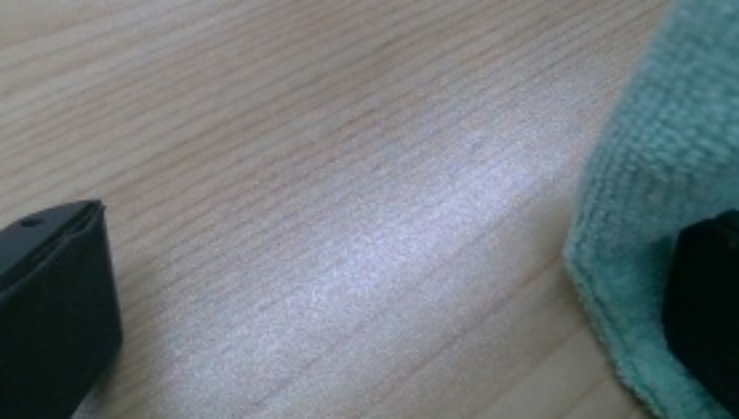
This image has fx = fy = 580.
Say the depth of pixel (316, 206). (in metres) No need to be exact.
Maybe 0.11 m.
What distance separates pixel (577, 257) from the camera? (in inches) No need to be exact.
Maybe 4 in.
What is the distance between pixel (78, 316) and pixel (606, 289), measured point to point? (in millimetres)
It comes to 75 mm.
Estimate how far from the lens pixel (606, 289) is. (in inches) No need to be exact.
Its depth is about 3 in.
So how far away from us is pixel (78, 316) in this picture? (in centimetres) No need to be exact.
7 cm or so.
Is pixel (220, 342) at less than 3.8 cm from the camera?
No.
